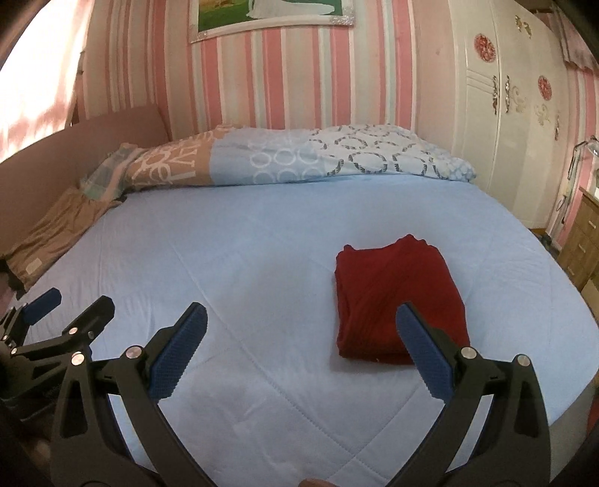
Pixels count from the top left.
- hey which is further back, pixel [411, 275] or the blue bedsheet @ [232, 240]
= blue bedsheet @ [232, 240]
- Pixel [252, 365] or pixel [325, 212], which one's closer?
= pixel [252, 365]
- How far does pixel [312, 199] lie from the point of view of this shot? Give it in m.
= 0.801
